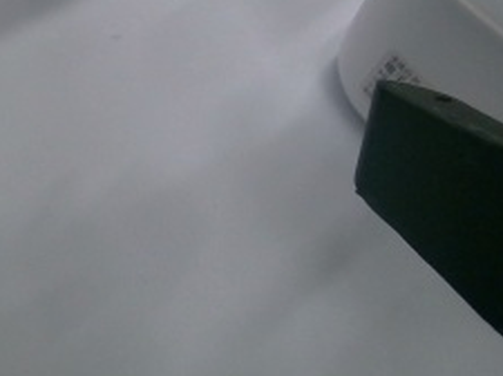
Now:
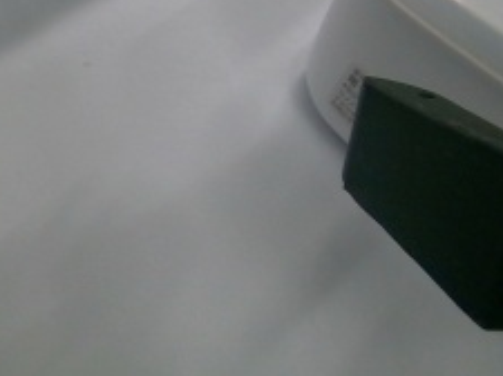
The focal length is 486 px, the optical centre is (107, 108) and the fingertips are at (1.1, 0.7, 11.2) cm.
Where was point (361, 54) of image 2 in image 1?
[399, 40]
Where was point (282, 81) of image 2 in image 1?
[313, 65]
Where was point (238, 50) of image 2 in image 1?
[270, 33]
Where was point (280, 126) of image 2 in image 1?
[305, 112]
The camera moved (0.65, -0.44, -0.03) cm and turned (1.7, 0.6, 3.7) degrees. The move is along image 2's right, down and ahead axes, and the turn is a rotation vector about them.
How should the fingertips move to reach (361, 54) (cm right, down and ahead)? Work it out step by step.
In image 1: (399, 40)
Lens distortion: small, but the shift is too small to rely on once the turn is undone
Depth by eye ~ 11.9 cm
Right of the camera = (x - centre x) * depth / focal length = (361 - 107) * 11.9 / 486 = 6.2 cm
Down from the camera = (y - centre y) * depth / focal length = (54 - 108) * 11.9 / 486 = -1.3 cm
From the fingertips = (right, down, depth) - fingertips = (6.2, -1.3, 11.9) - (1.1, 0.7, 11.2) = (5.1, -2.0, 0.7) cm
Is that point where the fingertips would close? no
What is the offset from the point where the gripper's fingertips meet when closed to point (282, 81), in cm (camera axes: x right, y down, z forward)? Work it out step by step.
In image 1: (313, 65)
Lens distortion: small
Corrected for the turn = (313, 65) rotated by (-1.7, -0.6, -3.7) degrees = (304, 67)
Parallax in x = 304 - 282 = 22 px
Pixels from centre = 304 - 107 = 197 px
Depth = (focal length * move right - pixels from centre * move ahead) / parallax = (486 * 0.65 - 197 * (-0.03)) / 22 = (315.9 - (-5.91)) / 22 = 321.81 / 22 = 14.6 cm
Right of the camera = (x - centre x) * depth / focal length = (282 - 107) * 14.6 / 486 = 5.3 cm
Down from the camera = (y - centre y) * depth / focal length = (81 - 108) * 14.6 / 486 = -0.8 cm
From the fingertips = (right, down, depth) - fingertips = (5.3, -0.8, 14.6) - (1.1, 0.7, 11.2) = (4.2, -1.5, 3.4) cm
Is that point where the fingertips would close? no
